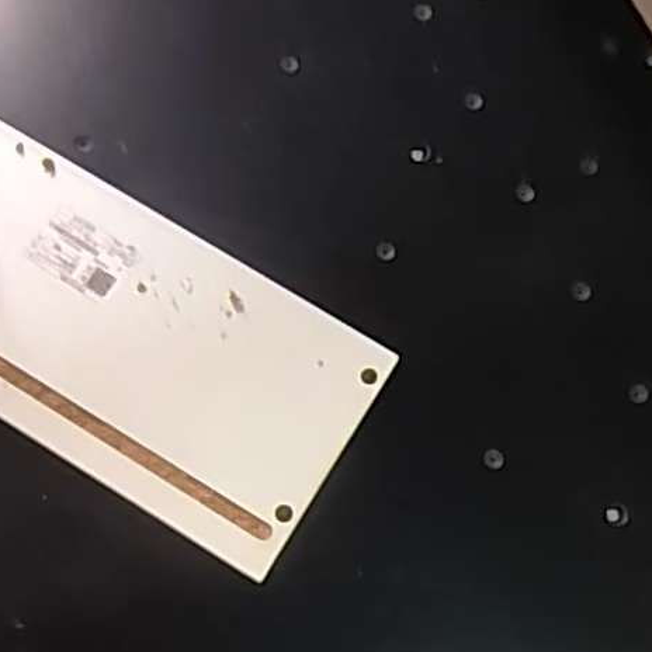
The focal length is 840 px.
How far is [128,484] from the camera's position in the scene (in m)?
0.447

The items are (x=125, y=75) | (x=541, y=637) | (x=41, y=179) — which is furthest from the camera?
(x=125, y=75)

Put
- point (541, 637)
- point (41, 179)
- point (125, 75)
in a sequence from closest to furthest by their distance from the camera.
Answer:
point (541, 637) < point (41, 179) < point (125, 75)

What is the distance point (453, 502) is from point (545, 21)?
0.326m

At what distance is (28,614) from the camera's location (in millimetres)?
433

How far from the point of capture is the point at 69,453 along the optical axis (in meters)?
0.448

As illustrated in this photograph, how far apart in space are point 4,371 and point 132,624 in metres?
0.159

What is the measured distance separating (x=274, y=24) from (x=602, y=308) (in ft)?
0.911

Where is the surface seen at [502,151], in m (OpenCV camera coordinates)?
(0.110, -0.107, 0.563)

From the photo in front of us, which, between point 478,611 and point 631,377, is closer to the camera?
point 478,611

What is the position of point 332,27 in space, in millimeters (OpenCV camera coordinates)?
(2, -191, 583)

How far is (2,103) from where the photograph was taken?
21.56 inches

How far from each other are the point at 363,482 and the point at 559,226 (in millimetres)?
203

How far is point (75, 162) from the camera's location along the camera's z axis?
0.517 meters

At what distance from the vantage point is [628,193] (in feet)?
1.832

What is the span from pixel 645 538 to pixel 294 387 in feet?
0.715

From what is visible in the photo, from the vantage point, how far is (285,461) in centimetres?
45.9

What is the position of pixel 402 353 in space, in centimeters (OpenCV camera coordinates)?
(4.4, 1.7, 49.5)

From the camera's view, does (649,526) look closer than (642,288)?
Yes

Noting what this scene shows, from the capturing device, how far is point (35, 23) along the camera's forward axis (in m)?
0.578

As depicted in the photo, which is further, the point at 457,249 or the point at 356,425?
the point at 457,249

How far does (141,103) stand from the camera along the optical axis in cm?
55.1

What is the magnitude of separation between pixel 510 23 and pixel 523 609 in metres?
0.376
